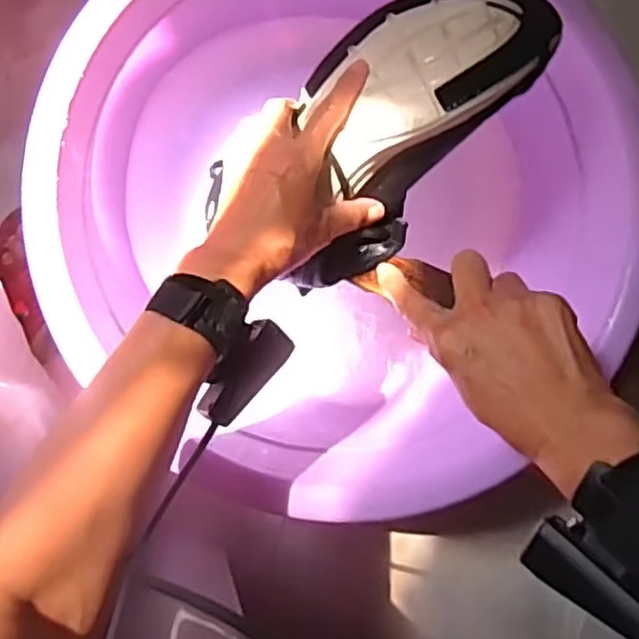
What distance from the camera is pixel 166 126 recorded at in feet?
1.909

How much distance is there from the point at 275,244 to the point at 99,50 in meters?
0.195

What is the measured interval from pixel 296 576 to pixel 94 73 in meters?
0.484

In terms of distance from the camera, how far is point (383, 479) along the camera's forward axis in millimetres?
527

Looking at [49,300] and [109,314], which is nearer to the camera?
[49,300]

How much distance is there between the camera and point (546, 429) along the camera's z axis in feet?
1.322

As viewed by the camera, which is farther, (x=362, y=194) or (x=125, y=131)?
(x=125, y=131)

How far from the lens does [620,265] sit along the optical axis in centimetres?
53.4

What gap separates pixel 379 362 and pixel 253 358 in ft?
0.754

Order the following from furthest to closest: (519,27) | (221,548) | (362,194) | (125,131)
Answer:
(221,548), (125,131), (362,194), (519,27)

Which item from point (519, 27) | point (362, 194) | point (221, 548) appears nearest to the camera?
point (519, 27)

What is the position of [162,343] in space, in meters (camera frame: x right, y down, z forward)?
(-0.088, 0.011, 0.379)

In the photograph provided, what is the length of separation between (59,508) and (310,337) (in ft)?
1.139

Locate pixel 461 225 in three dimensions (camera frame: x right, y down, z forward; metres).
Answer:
(0.129, -0.092, 0.653)

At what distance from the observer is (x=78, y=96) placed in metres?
0.450

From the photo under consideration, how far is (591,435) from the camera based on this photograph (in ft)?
1.278

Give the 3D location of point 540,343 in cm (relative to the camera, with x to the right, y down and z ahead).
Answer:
(12.0, 0.8, 41.3)

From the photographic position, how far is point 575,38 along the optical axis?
1.651 feet

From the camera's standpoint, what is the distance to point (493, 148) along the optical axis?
0.626m

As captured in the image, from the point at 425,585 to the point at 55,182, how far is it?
20.10 inches

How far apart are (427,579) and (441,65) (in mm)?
494

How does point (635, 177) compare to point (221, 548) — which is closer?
point (635, 177)

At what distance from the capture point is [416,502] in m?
0.525
